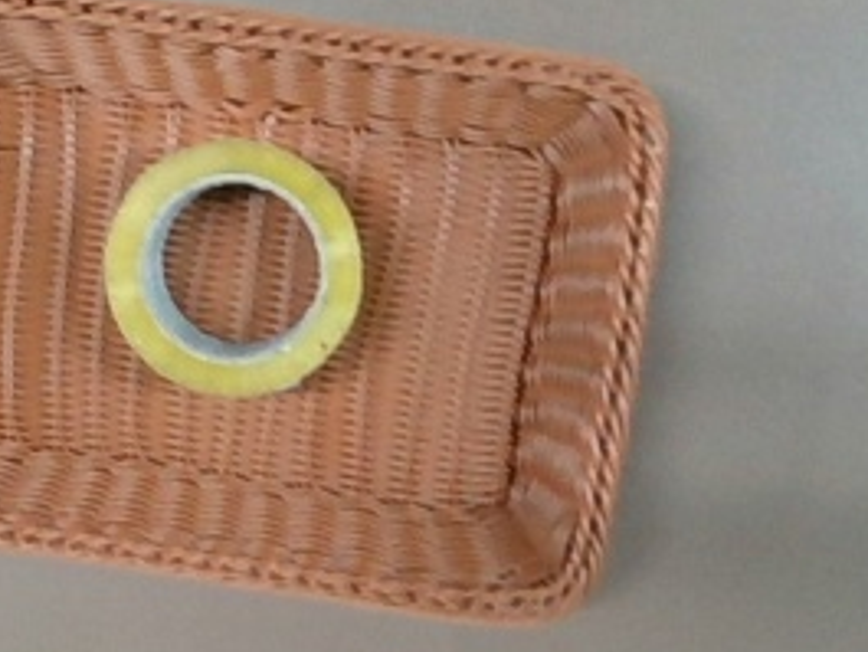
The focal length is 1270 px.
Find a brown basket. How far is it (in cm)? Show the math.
Position in the image: (440, 470)
Opposite edges: (200, 573), (279, 19)
Size in the image = √((279 − 200)² + (573 − 19)²) = 560 px
Actual size ≈ 24.4 cm
Depth = focal length × actual size ÷ size in the image = 1270 × 24.4 ÷ 560 = 55.3 cm
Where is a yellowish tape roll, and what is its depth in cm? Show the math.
Position in the image: (198, 362)
Opposite edges: (106, 267), (361, 267)
Size in the image = 361 − 106 = 255 px
Actual size ≈ 11.6 cm
Depth = focal length × actual size ÷ size in the image = 1270 × 11.6 ÷ 255 = 57.8 cm
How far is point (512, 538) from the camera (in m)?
0.592
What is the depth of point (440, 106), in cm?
57.0
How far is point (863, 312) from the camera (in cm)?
59.8
